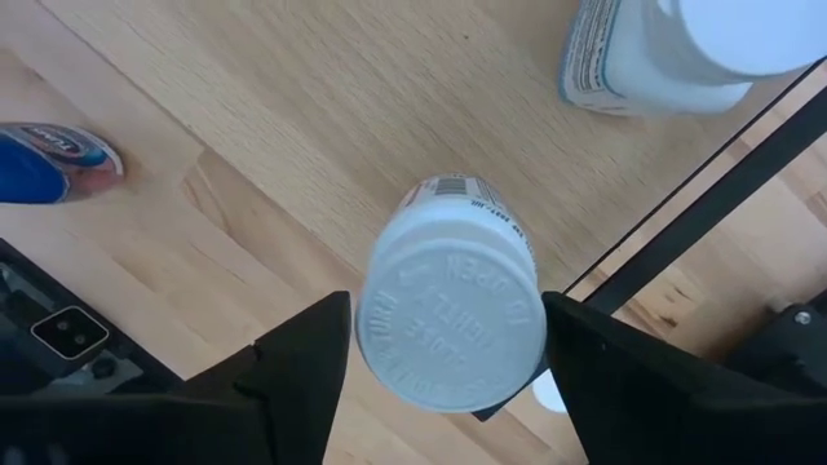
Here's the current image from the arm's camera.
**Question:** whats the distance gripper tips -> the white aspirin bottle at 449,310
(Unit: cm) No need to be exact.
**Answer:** Around 2 centimeters.

